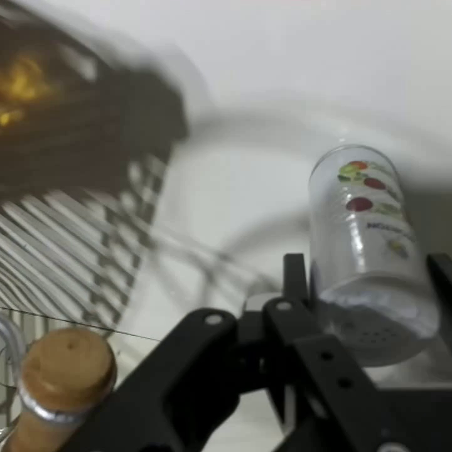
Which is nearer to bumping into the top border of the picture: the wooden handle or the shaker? the shaker
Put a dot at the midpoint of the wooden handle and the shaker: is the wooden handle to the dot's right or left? left
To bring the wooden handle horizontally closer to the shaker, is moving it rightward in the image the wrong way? no
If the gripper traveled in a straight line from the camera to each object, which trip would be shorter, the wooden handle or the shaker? the wooden handle
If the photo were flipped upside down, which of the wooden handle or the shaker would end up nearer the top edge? the wooden handle
